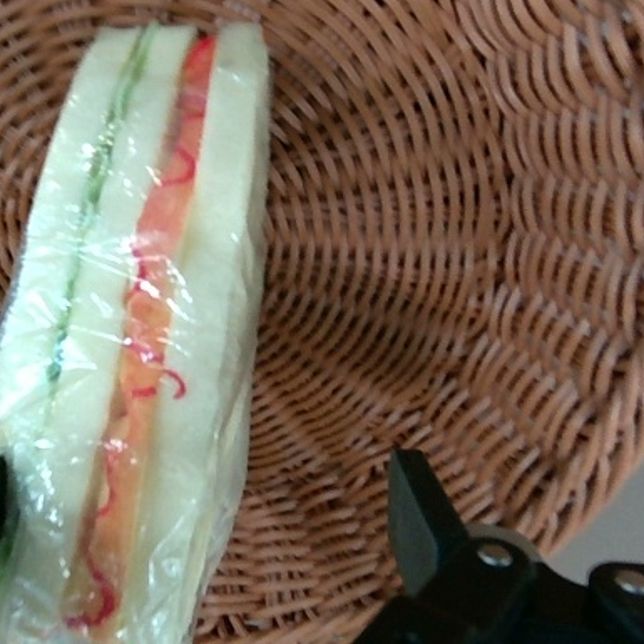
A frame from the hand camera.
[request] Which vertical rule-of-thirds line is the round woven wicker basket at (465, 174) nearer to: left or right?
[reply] right
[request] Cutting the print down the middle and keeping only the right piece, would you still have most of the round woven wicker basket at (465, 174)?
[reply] yes
